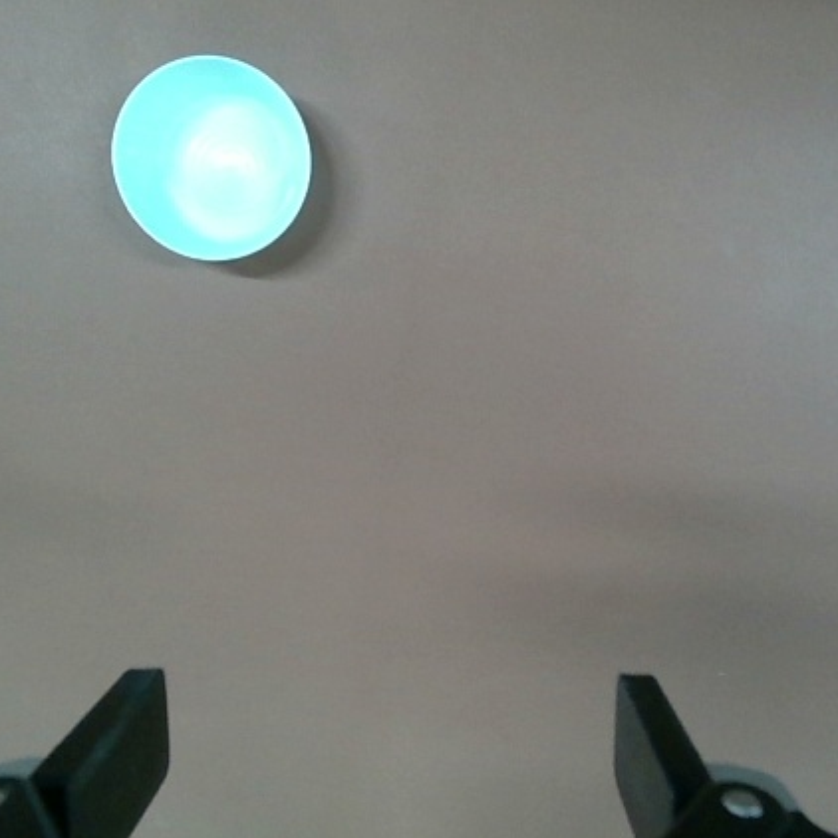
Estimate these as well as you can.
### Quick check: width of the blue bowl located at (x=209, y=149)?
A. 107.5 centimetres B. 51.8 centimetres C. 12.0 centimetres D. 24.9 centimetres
C

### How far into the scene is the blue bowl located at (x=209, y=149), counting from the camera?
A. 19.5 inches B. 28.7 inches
A

